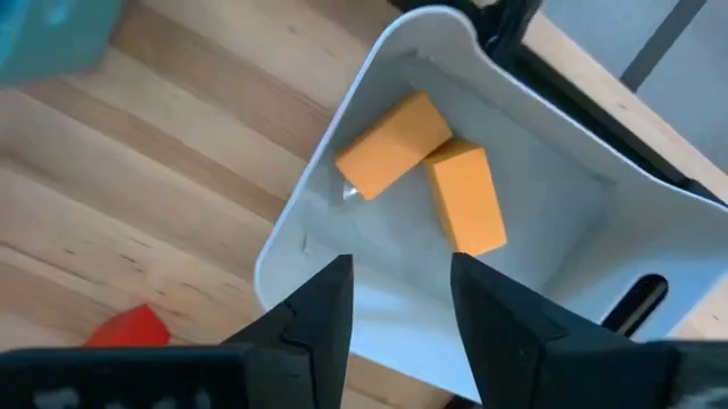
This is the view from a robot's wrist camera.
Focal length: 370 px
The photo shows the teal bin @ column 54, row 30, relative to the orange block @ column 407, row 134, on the left.
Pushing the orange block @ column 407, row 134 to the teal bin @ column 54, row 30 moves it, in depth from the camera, closer
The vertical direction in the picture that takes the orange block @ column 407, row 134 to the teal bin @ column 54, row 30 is up.
